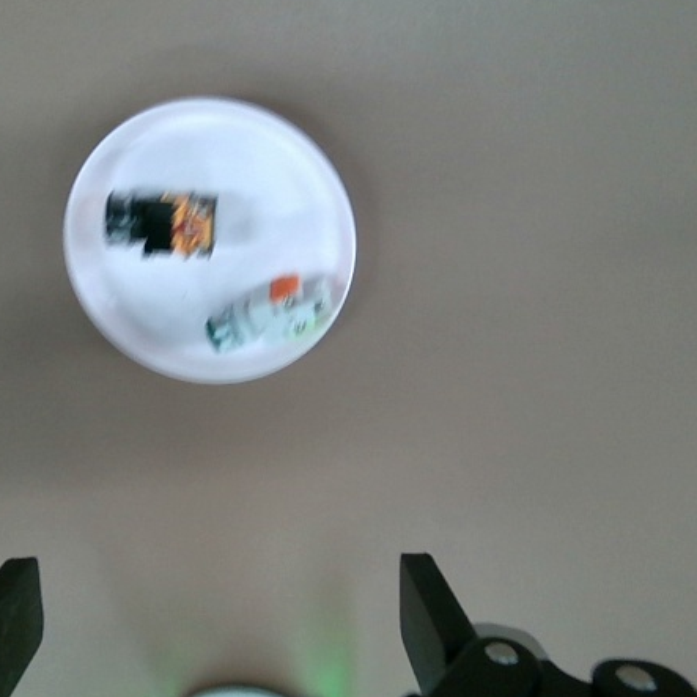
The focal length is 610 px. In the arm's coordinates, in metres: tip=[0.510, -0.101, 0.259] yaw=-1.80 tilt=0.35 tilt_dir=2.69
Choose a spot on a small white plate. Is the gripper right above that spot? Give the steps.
Small white plate: at (282, 216)
Where the gripper would land: (270, 256)
Error right in the image ≈ 0.008 m
Error up in the image ≈ 0.027 m
Image right, in the arm's axes = (cos(yaw), sin(yaw)) = (cos(-1.80), sin(-1.80)) = (-0.227, -0.974)
Image up, in the arm's axes = (-sin(yaw), cos(yaw)) = (0.974, -0.227)
Move = error right × image right + error up × image up = 0.008 × (-0.227, -0.974) + 0.027 × (0.974, -0.227) = (0.024, -0.014) m
Target = tip + move = (0.510, -0.101) + (0.024, -0.014) = (0.534, -0.115) m
Distance to move = √(0.024² + (-0.014)²) = 0.028 m
Lined up (within 0.02 m)? 0.028 ≥ 0.02, so no
